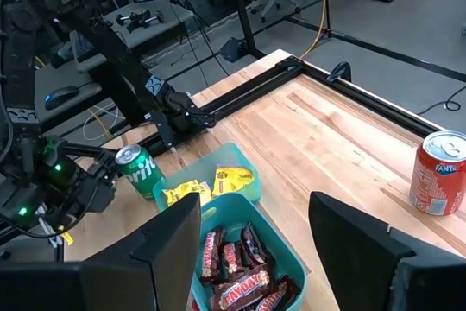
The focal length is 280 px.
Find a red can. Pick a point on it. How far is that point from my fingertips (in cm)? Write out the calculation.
Where the fingertips would meet: at (259, 203), depth ≈ 10.9 cm
Red can: at (446, 160), depth ≈ 34.2 cm
Forward = object depth - fingertip depth = 34.2 - 10.9 = 23.3 cm
Right of the fingertips ≈ 25.3 cm
Down from the fingertips ≈ -1.3 cm
Straight-line distance = √(forward² + right² + down²) = √(23.3² + 25.3² + (-1.3)²) = 34.4 cm
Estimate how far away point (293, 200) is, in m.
0.514
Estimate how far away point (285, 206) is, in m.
0.511
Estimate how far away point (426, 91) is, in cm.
180.3
